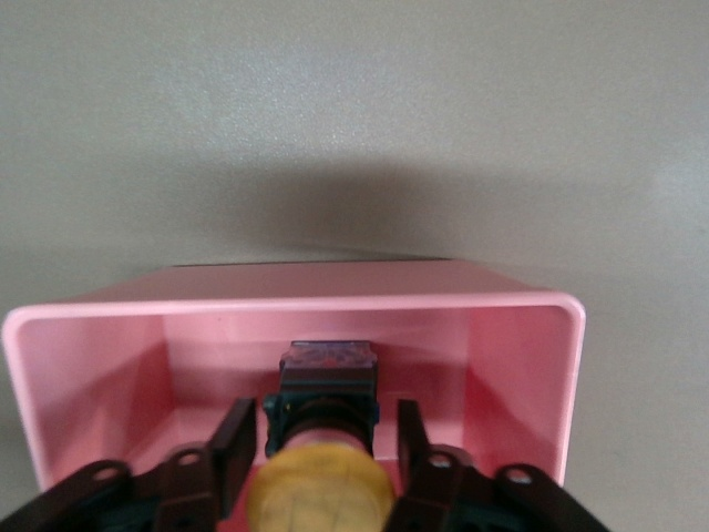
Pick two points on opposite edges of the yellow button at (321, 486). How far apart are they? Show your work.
Actual size ≈ 3.7 cm
Opposite edges: (249, 486), (392, 486)
Apparent size = 392 - 249 = 143 px
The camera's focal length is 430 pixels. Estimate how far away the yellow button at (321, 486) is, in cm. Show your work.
Depth = focal length * actual size / apparent size = 430 * 3.7 / 143 = 11.1 cm
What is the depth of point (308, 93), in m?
0.163
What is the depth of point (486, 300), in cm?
11.3
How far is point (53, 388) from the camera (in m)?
0.113
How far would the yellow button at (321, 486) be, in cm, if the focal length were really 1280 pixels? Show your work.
Depth = focal length * actual size / apparent size = 1280 * 3.7 / 143 = 33.1 cm
